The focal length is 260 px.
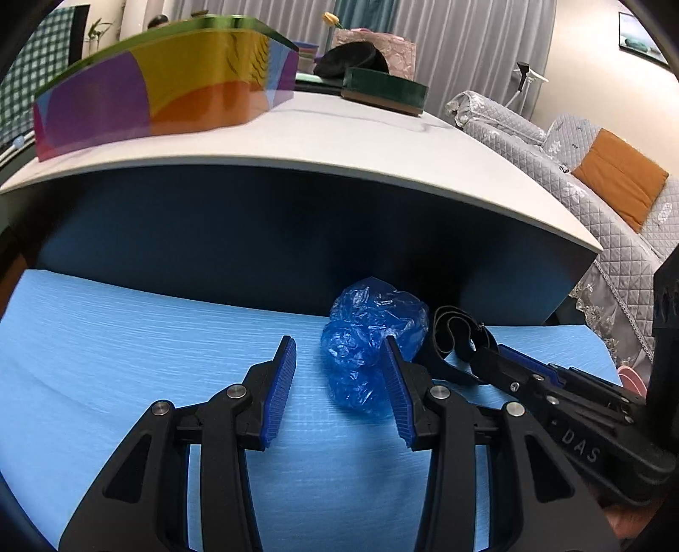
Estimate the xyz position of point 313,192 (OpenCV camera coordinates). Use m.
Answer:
(-0.012, -0.038, 0.113)

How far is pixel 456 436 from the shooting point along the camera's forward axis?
0.187 feet

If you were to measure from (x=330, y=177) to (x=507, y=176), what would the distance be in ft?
0.58

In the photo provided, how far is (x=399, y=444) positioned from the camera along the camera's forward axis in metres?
0.12

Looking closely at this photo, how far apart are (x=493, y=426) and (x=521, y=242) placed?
4.60 inches

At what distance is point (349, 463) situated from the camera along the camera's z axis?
0.349ft

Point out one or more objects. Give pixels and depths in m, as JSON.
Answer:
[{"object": "desk", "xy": [382, 140], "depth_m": 0.157}, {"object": "green tin", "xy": [385, 89], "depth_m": 0.314}, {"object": "blue mat", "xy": [127, 361], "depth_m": 0.114}, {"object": "multicoloured box", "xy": [161, 89], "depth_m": 0.095}, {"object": "crumpled blue plastic bag", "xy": [374, 335], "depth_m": 0.124}]

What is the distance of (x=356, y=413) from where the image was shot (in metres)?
0.13

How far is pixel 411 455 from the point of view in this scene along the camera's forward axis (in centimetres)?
11.2

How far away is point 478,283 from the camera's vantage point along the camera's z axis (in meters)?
0.16

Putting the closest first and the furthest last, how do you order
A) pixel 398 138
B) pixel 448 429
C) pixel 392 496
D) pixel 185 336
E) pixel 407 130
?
pixel 448 429, pixel 392 496, pixel 185 336, pixel 398 138, pixel 407 130

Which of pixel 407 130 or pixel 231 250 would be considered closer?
pixel 231 250

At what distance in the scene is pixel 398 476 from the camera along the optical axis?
0.338ft

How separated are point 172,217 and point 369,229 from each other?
10.6 centimetres

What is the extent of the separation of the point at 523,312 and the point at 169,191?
26.6 cm

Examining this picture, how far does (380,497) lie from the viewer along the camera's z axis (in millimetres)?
94

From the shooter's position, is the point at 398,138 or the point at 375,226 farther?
the point at 398,138

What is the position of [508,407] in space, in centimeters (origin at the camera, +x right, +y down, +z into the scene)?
(5.5, 4.3, 6.5)
